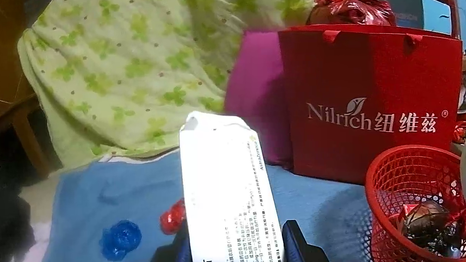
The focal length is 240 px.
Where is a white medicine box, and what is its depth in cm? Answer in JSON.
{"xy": [234, 221], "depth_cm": 10.3}
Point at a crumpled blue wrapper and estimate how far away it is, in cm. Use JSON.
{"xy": [121, 239], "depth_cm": 44.0}
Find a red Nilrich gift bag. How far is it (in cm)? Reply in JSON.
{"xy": [373, 101], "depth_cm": 32.7}
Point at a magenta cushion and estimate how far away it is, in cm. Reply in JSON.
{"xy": [257, 101], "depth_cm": 58.1}
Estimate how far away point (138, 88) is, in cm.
96.2
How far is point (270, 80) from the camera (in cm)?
55.6
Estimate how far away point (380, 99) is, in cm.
31.7
